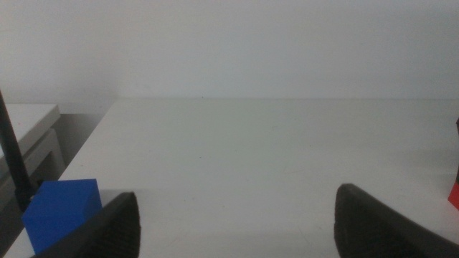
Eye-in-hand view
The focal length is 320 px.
Prompt: Is the blue cube located at (x=62, y=211) still farther away than 20 centimetres along the line the tool tip is pointing? Return JSON.
Response: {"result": false}

Prompt: Is the red cube located at (x=455, y=195) left or right of the robot hand? Return JSON.
Response: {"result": "right"}

Prompt: What depth would a depth sensor at the camera report for the red cube located at (x=455, y=195)? [centimetres] Return JSON.
Response: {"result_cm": 37.4}

Prompt: hmm, the blue cube located at (x=62, y=211)... left of my hand or right? Return JSON.
Response: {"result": "left"}

